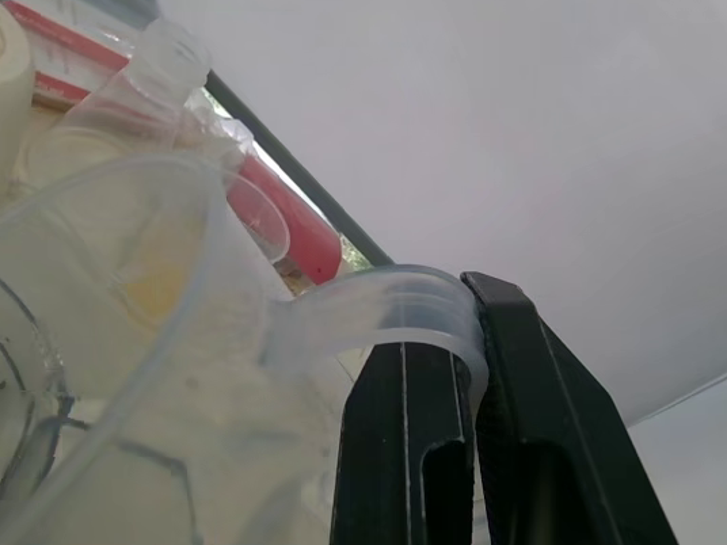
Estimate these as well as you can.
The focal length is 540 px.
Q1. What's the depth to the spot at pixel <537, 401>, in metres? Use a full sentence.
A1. The camera sees the spot at pixel <537, 401> at a depth of 0.062 metres.

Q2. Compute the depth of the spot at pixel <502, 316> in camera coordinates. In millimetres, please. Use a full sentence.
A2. Seen from the camera, the spot at pixel <502, 316> lies at a depth of 75 millimetres.

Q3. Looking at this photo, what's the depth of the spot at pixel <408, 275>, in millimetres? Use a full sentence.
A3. Looking through the camera, the spot at pixel <408, 275> is about 83 millimetres away.

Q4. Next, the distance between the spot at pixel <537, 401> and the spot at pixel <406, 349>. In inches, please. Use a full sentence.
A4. A string stretched from the spot at pixel <537, 401> to the spot at pixel <406, 349> would measure 0.7 inches.

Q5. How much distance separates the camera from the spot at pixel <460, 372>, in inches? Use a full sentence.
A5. The camera is separated from the spot at pixel <460, 372> by 2.7 inches.

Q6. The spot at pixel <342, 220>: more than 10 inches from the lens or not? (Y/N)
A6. Y

